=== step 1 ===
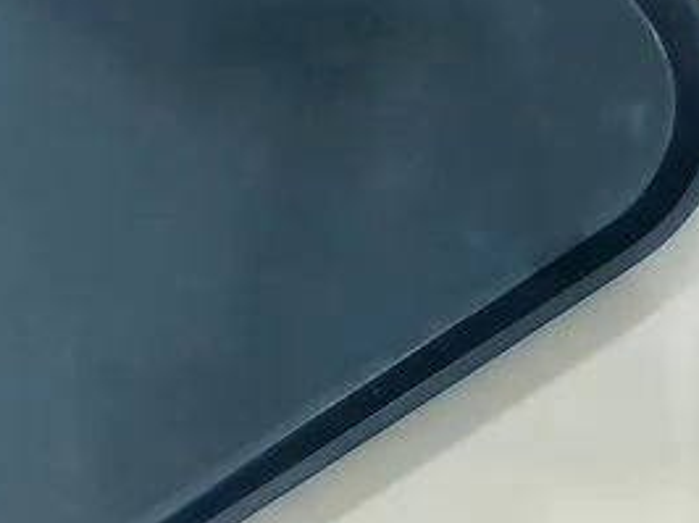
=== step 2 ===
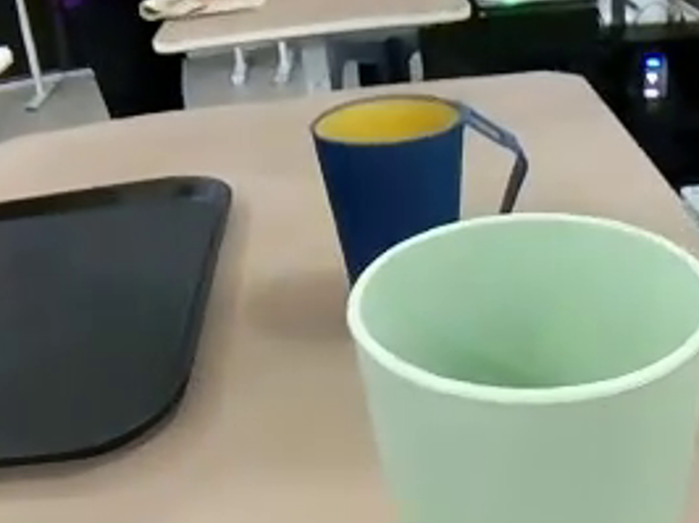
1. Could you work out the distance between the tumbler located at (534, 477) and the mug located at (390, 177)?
10.8 inches.
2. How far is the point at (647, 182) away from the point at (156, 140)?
17.8 inches.
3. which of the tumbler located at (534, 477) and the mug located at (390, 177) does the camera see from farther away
The mug.
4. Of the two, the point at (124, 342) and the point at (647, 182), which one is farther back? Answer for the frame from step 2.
The point at (647, 182).
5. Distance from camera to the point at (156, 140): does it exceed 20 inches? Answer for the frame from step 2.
Yes.
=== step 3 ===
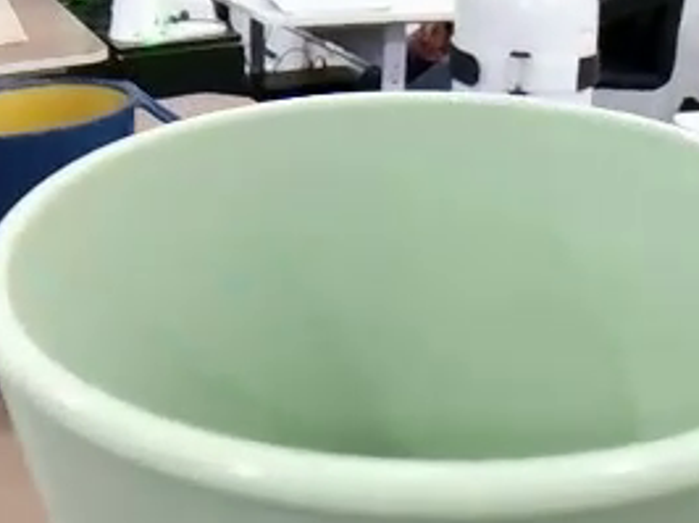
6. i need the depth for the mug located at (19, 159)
11.5 inches.
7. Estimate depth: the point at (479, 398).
5.4 inches.
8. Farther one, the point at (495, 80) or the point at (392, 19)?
The point at (392, 19).
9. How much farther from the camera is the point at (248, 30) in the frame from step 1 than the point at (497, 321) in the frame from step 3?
5.8 inches.
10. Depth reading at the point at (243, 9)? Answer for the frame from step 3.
71.2 inches.
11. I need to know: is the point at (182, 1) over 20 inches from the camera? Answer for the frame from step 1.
No.
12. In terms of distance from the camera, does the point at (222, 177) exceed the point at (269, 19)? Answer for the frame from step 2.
No.
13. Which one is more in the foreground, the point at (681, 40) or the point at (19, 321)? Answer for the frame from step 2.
The point at (19, 321).
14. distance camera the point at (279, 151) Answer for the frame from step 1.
10.7 inches.
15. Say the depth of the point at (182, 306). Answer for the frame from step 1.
10.5 inches.
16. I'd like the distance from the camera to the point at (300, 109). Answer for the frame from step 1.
10.7 inches.
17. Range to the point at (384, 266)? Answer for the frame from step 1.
10.2 inches.
